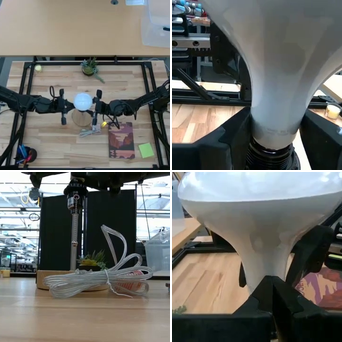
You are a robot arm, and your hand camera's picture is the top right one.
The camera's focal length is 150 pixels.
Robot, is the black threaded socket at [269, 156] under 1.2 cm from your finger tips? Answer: No
